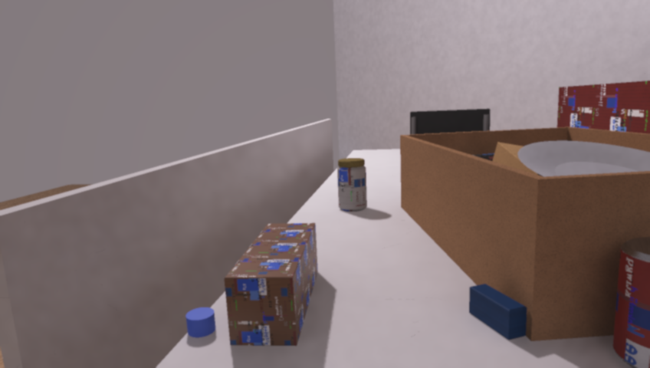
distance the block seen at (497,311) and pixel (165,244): roughly 47.3 cm
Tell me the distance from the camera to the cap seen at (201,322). The cap seen at (201,322) sits about 49.3 cm away.
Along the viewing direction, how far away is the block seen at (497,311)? About 47.2 cm.
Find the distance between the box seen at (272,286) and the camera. About 45.8 cm.
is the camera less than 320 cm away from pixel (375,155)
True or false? true
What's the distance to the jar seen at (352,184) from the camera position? Maybe 100.9 cm.
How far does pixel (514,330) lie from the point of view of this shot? 46.1 cm.
